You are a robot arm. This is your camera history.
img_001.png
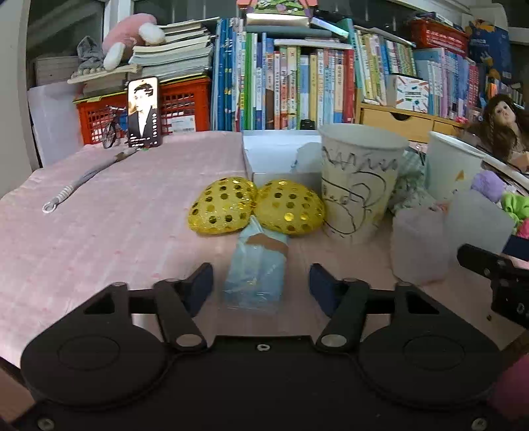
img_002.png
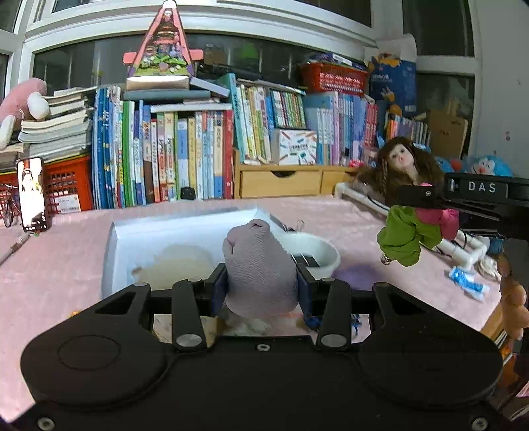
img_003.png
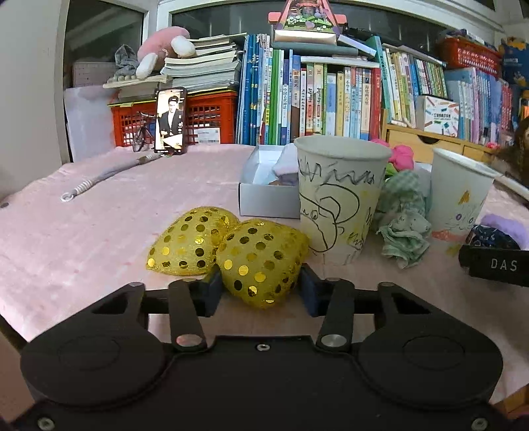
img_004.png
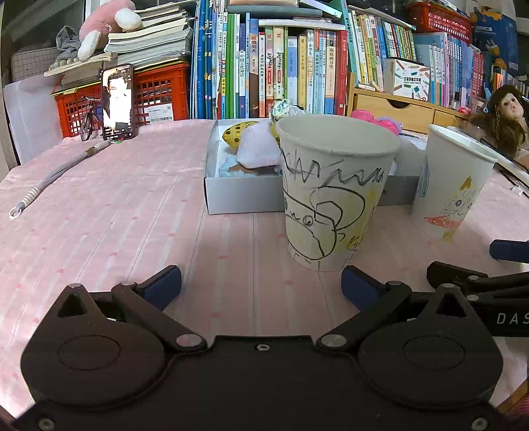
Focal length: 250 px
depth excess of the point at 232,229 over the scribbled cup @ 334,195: 72 mm.
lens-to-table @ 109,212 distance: 211 mm.
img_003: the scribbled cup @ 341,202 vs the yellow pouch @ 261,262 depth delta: 29 mm.
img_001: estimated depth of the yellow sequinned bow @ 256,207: 191 mm.
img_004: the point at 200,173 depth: 278 mm.
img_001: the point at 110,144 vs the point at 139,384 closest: The point at 139,384.
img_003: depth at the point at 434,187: 190 mm.
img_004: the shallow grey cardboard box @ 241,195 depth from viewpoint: 201 mm.
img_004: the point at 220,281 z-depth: 151 mm.
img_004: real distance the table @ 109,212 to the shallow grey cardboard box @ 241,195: 135 mm.
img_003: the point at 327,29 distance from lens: 526 mm.
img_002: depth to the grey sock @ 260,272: 120 mm.
